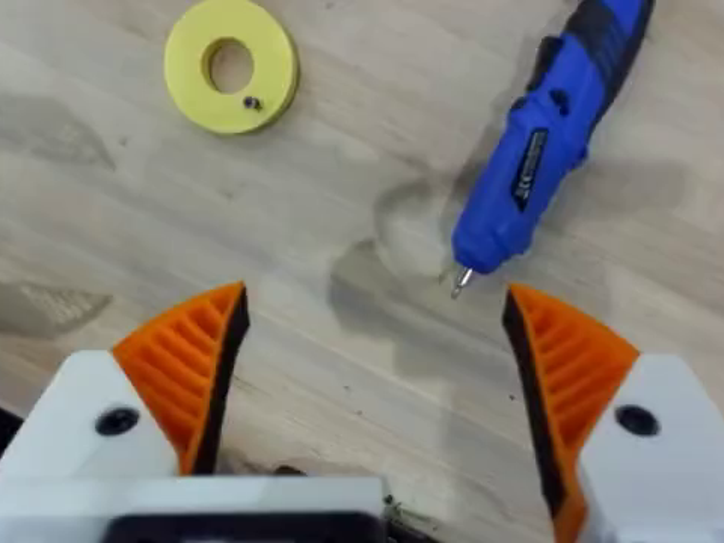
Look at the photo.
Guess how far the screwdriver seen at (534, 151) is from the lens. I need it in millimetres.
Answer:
It's 333mm away.
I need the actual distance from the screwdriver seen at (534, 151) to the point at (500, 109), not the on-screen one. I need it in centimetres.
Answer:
My estimate is 5.5cm.
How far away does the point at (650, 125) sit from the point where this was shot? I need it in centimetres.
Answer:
Around 36.5cm.
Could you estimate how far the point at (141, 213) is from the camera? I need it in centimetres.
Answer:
It's about 40.8cm away.
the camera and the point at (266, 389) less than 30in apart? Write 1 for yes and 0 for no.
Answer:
1
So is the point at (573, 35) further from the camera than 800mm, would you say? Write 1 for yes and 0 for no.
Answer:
0
